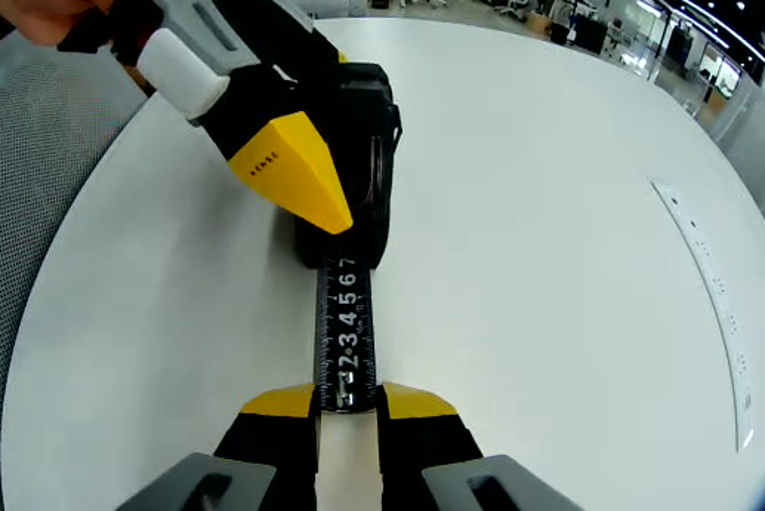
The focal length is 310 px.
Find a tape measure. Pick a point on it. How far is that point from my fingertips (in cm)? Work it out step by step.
Where the fingertips would meet: at (349, 381), depth ≈ 12.5 cm
Tape measure: at (345, 366), depth ≈ 11.6 cm
Forward = object depth − fingertip depth = 11.6 − 12.5 = -0.9 cm
Right of the fingertips ≈ -0.2 cm
Down from the fingertips ≈ -1.1 cm
Total distance = √(forward² + right² + down²) = √((-0.9)² + (-0.2)² + (-1.1)²) = 1.4 cm
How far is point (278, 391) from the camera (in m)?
0.095
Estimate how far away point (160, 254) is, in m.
0.175
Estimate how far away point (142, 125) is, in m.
0.282
